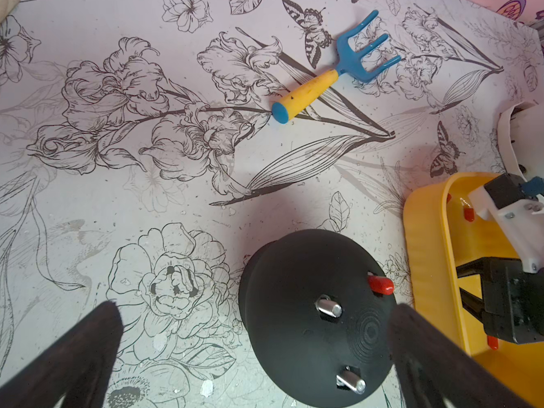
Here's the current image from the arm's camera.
If the end effector travels 0.02 m straight along where it's pointed, does it stop short of the black dome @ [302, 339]?
Answer:
Yes.
up or down in the cam view to aim at the black dome
Tell me briefly.
Answer:
It's down.
What's the approach-axis offset to the screws from the fingertips? Tell me briefly.
Answer:
0.052 m in the pointing direction.
Is the screws on the gripper's right or left side? Tell me briefly.
Answer:
Confirmed: right.
Is the black dome to the gripper's left or to its right? Tell me briefly.
Answer:
Right, no doubt.
